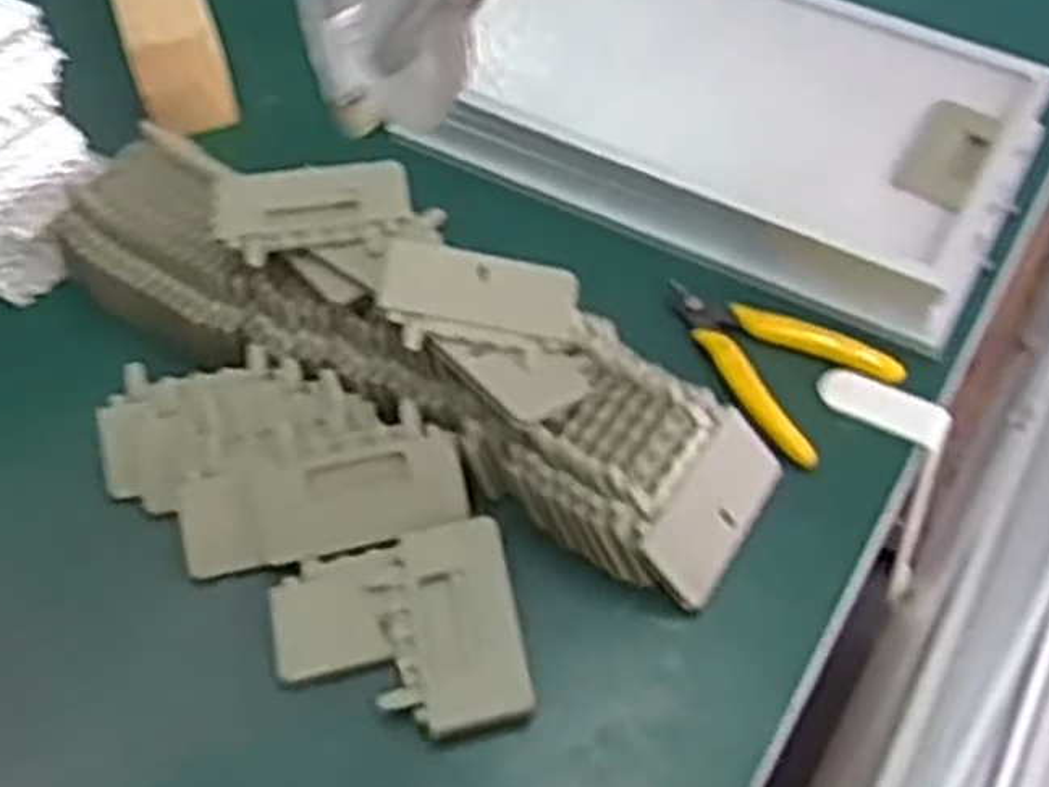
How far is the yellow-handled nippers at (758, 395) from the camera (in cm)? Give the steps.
Opposite edges: (669, 301), (821, 457)
Physical size ≈ 10.8 cm
Size in the image = √((821 − 669)² + (457 − 301)²) = 218 px
Focal length ≈ 1260 px
Distance = focal length × physical size / size in the image = 1260 × 10.8 / 218 = 62.4 cm
